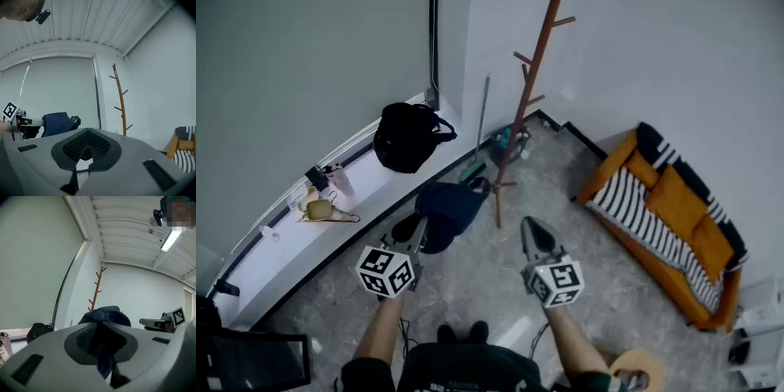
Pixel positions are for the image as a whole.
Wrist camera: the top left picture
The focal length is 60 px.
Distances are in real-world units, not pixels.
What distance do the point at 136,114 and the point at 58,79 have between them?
1752mm

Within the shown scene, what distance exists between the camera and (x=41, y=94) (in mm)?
771

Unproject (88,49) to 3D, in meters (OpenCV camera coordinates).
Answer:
(-0.188, -1.146, 1.104)

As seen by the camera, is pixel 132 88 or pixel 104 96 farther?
pixel 132 88

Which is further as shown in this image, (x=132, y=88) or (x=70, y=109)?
(x=132, y=88)

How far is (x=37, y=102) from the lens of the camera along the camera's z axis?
71.4cm

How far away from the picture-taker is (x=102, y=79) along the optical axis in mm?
1032

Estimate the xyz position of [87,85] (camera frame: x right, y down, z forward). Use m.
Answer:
(-0.208, -0.250, 1.124)

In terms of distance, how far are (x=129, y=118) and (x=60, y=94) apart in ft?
4.57

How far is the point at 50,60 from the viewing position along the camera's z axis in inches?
36.67

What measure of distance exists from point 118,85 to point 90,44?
1.28 meters

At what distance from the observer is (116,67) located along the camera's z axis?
4.134 feet

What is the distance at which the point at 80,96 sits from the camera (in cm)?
103.8

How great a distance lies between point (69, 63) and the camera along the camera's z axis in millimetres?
1071

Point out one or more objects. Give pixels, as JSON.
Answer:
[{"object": "cap", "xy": [57, 123]}]

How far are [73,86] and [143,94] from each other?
4.820ft

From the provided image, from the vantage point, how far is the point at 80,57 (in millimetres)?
1164
